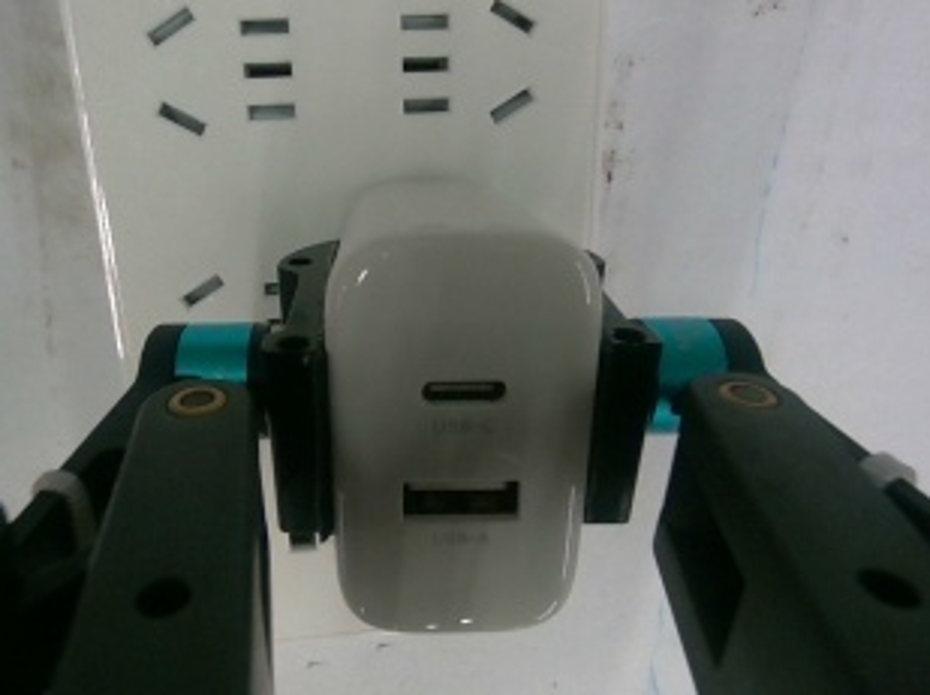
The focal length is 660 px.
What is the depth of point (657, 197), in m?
0.15
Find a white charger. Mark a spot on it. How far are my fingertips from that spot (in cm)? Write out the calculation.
Where the fingertips would meet: at (433, 371), depth ≈ 11.2 cm
White charger: at (465, 299), depth ≈ 7.5 cm
Ahead = object depth - fingertip depth = 7.5 - 11.2 = -3.7 cm
Right of the fingertips ≈ 0.1 cm
Down from the fingertips ≈ -1.0 cm
Straight-line distance = √(ahead² + right² + down²) = √((-3.7)² + 0.1² + (-1.0)²) = 3.8 cm
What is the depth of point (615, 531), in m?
0.17
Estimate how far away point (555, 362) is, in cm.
7.8
